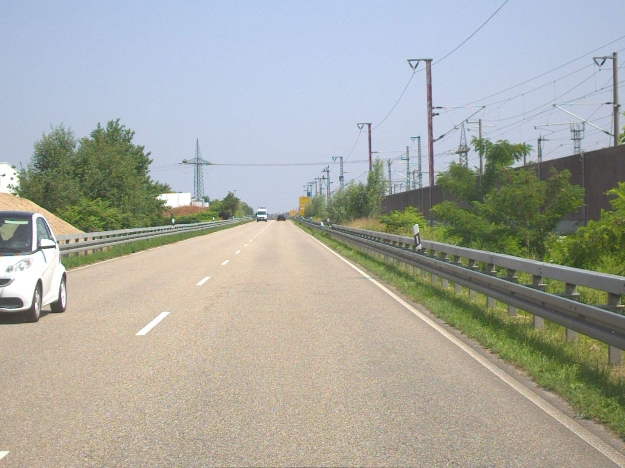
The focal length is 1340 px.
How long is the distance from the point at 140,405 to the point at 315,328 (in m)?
7.27

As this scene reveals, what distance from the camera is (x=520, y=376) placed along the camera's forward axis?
12637 mm

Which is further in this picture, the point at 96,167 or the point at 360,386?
the point at 96,167

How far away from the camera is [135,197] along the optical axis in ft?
254

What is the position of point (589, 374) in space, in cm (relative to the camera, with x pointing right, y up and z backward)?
(242, -122, -1175)

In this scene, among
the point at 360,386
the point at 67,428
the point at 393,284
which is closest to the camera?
the point at 67,428

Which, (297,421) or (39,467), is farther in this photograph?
(297,421)

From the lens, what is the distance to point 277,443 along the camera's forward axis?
886 cm

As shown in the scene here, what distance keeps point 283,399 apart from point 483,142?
3254cm

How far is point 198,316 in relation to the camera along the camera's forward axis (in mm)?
19112

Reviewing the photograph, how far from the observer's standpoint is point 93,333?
54.7 ft

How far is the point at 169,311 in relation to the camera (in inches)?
785

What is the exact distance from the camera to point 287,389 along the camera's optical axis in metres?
11.5

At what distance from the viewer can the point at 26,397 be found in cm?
1093

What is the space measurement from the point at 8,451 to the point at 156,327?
8.97 m

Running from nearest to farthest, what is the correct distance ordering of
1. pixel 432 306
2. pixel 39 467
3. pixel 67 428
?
1. pixel 39 467
2. pixel 67 428
3. pixel 432 306

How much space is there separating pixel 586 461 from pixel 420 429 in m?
1.57

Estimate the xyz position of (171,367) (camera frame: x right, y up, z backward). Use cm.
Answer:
(-137, -129, -1300)

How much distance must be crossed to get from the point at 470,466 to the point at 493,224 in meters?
30.0

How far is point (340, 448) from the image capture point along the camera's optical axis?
28.6ft

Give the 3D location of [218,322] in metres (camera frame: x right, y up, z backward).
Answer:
(-1.29, -1.20, -18.32)

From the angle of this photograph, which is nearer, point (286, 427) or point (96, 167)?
point (286, 427)

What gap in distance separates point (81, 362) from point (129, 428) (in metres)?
4.23
